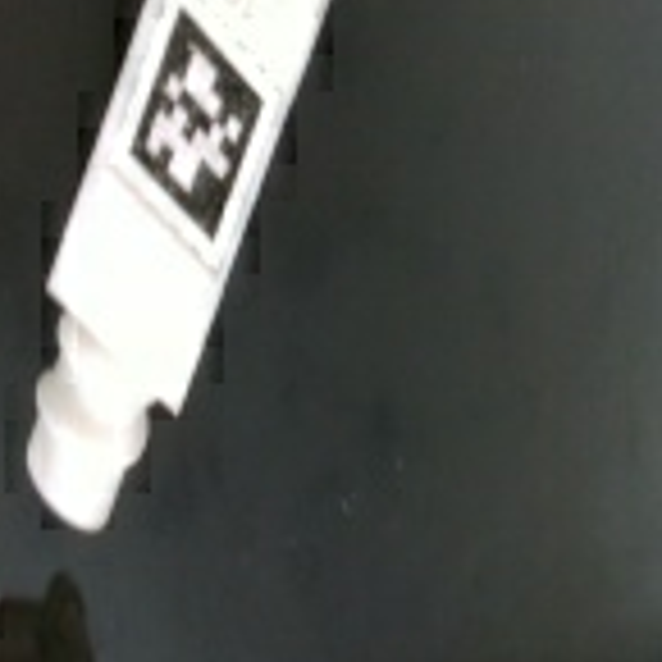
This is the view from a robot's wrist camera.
Query: What's the depth of the point at (536, 102) in this frame? Tell me briefly.
Result: Roughly 181 mm.
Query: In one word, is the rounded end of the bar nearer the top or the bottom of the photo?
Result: Bottom
Query: What is the depth value of the point at (458, 335)? Tell me briefly.
Result: Roughly 188 mm.
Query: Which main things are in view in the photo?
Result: A white bar with a printed tag, a dark surface, and a blurry brownish object in the corner
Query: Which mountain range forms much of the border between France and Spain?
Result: The Pyrenees
Query: What's the distance from my viewpoint to the point at (207, 276)? Tell me briefly.
Result: Depth: 148 mm.
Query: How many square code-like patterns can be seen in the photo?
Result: Just one
Query: Is the point at (572, 362) nearer to the camera than the leg at pixel (189, 152), or the other way round? Answer in a sentence.
Result: The leg at pixel (189, 152) is nearer.
